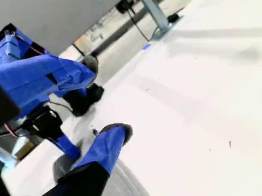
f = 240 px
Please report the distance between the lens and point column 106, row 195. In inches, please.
12.2 in
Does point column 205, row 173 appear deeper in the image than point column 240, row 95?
no
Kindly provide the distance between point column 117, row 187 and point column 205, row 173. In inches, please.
4.9 in
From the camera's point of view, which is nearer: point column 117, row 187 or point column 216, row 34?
point column 117, row 187
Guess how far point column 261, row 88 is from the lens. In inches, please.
10.2 in
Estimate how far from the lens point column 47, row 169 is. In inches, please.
19.9 in
